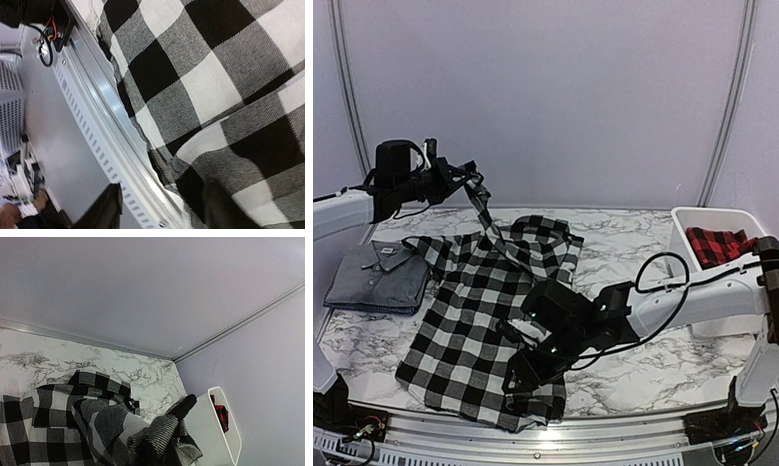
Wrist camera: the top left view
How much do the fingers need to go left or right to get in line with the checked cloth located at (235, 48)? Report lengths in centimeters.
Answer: 5.2 centimeters right
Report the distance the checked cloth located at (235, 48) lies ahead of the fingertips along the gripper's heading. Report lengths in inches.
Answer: around 2.4 inches
